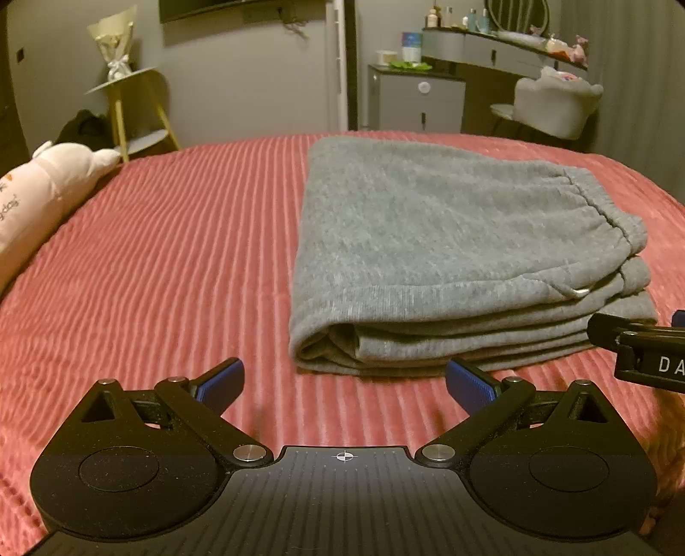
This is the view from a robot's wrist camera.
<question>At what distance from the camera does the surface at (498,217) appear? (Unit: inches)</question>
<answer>approx. 9.8 in</answer>
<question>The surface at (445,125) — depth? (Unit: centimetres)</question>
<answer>approx. 135.3 cm</answer>
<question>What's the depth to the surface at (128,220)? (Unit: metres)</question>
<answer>approx. 0.352 m</answer>
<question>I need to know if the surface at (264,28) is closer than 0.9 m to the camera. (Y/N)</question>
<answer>N</answer>
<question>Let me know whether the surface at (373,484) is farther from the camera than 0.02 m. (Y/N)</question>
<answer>Y</answer>
